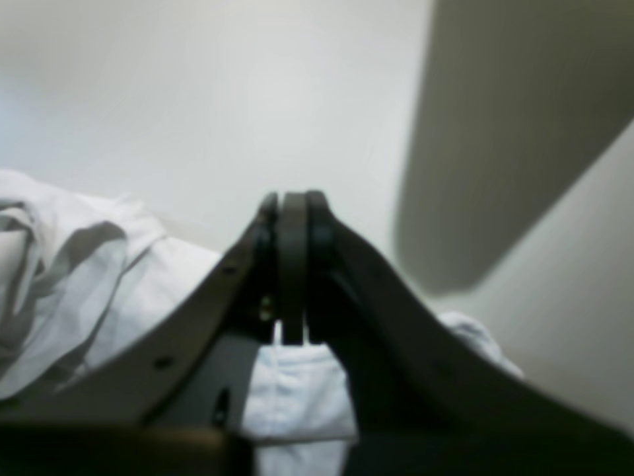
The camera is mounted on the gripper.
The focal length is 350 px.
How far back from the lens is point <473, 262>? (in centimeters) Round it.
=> approx. 24 cm
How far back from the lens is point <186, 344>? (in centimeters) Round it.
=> approx. 6 cm
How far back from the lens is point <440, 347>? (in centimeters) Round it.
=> approx. 6 cm
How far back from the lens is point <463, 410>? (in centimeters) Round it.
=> approx. 5 cm
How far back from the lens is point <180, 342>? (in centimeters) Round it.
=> approx. 6 cm
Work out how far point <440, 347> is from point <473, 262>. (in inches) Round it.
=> approx. 8 in
